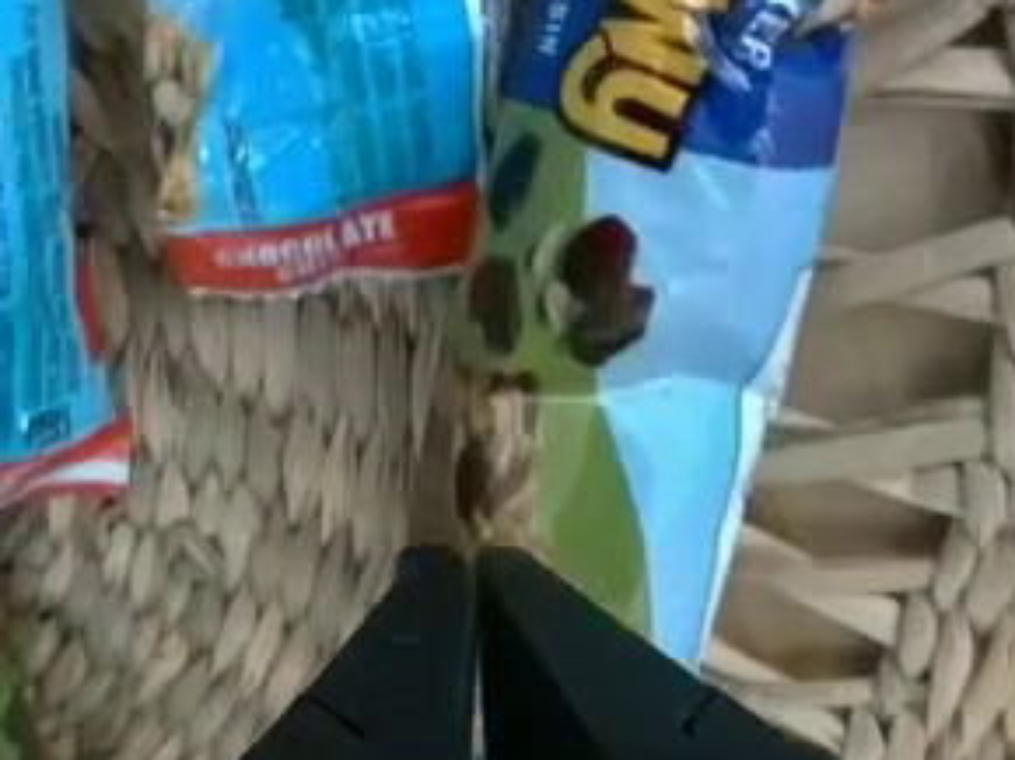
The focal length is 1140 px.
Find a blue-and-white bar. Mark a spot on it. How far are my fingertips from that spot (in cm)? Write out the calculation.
Where the fingertips would meet: at (494, 607), depth ≈ 10.9 cm
Blue-and-white bar: at (673, 211), depth ≈ 9.7 cm
Ahead = object depth - fingertip depth = 9.7 - 10.9 = -1.2 cm
Right of the fingertips ≈ 1.4 cm
Down from the fingertips ≈ -3.6 cm
Straight-line distance = √(ahead² + right² + down²) = √((-1.2)² + 1.4² + (-3.6)²) = 4.0 cm
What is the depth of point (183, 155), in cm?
10.7
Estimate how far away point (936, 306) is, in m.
0.115
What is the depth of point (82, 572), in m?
0.142
